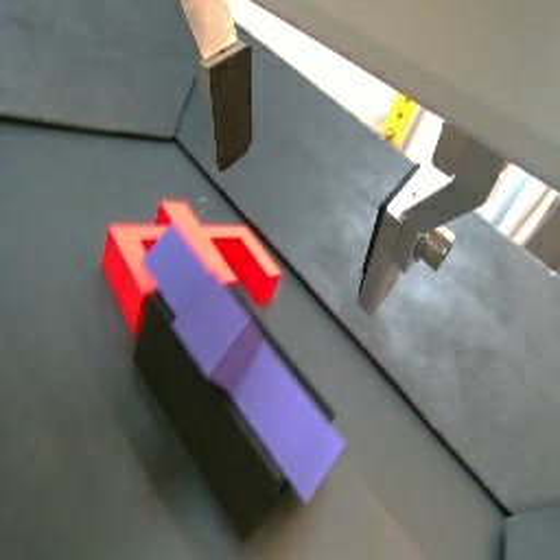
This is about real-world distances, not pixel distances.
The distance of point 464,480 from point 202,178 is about 16.8 inches.
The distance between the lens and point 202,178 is 19.7 inches.
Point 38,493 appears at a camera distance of 6.7 inches.
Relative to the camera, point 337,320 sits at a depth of 16.4 inches.
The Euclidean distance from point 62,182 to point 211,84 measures 11.0 inches.
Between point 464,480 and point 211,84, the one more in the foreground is point 211,84.
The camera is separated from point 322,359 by 13.9 inches.
